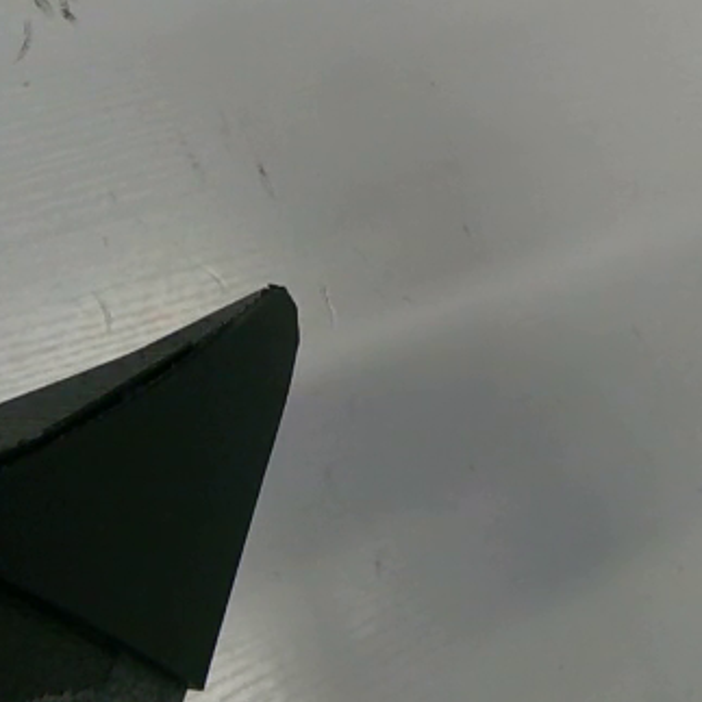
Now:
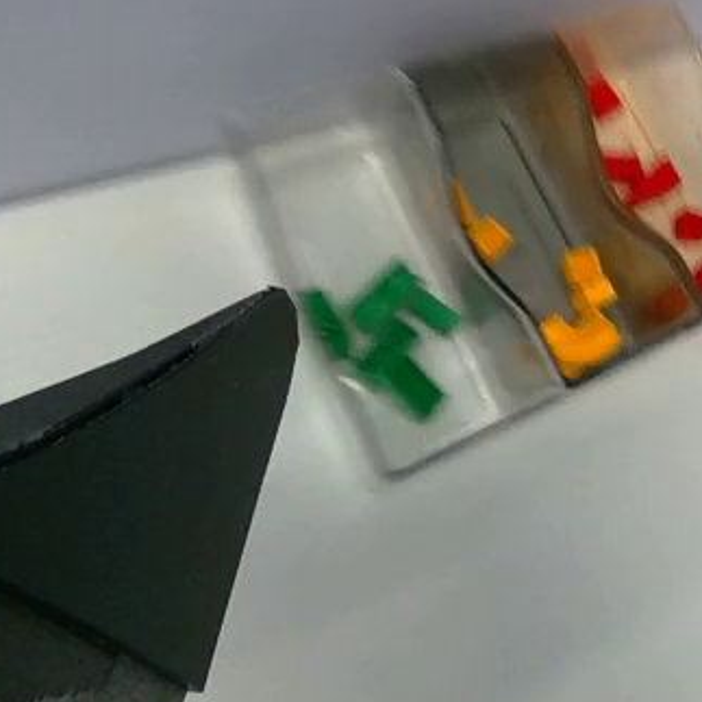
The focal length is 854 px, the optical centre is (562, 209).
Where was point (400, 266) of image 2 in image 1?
out of view
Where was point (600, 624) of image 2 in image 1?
[654, 54]
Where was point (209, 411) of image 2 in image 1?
on the gripper
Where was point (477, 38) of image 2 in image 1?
out of view
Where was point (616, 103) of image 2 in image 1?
out of view
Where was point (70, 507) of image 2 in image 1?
on the gripper
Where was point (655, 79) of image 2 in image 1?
out of view
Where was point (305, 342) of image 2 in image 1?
out of view
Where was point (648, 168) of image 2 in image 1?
out of view
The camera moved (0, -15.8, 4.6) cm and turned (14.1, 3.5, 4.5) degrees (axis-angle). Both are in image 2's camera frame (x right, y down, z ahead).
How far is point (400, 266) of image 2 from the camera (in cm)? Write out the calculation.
Match in image 1: out of view, so can't triangulate
Estimated depth: about 39.1 cm
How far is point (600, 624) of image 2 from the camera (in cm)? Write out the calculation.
Match in image 1: (654, 54)
Lens distortion: small
Without the rotation = (654, 54) rotated by (-14.1, -3.5, -4.5) degrees = (596, 261)
Parallax in y = 261 - 624 = -363 px
Pixels from centre = 261 - 209 = 52 px
Depth = (focal length * move down - pixels from centre * move ahead) / parallax = (854 * (-15.8) - 52 * 4.6) / (-363) = (-13493.2 - 239.2) / (-363) = -13732.4 / (-363) = 37.8 cm
